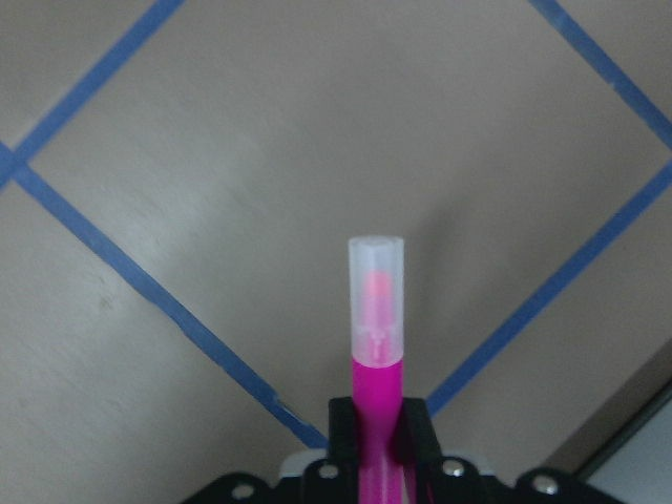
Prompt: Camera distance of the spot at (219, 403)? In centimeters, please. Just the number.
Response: 25

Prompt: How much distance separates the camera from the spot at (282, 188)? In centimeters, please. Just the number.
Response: 24

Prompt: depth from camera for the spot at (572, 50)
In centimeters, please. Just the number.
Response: 24

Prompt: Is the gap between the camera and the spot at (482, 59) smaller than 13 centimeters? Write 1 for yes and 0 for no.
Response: 0

